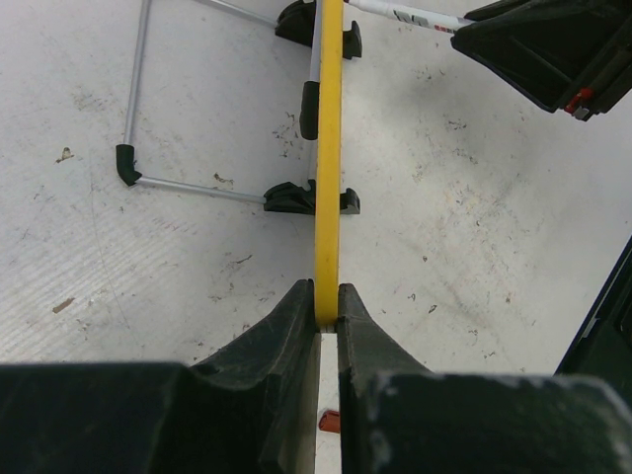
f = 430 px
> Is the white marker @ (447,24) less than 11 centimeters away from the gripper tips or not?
No
